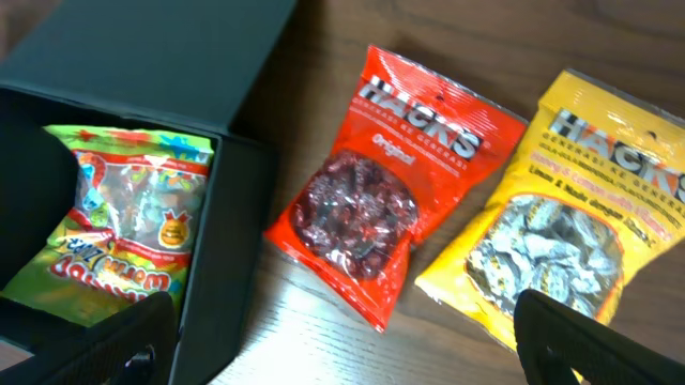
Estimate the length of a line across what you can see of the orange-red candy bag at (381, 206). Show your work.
True span ≈ 16.1 cm
Endpoints: (335, 289), (451, 81)
Span in pixels = √((451 − 335)² + (289 − 81)²) = 238 px
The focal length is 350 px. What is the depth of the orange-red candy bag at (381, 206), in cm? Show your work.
Depth = focal length × true span ÷ span in pixels = 350 × 16.1 ÷ 238 = 23.7 cm
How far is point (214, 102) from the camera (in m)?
0.21
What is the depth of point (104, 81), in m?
0.23
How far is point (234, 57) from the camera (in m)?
0.23
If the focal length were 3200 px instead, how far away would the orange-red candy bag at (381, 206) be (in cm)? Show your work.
Depth = focal length × true span ÷ span in pixels = 3200 × 16.1 ÷ 238 = 216.5 cm
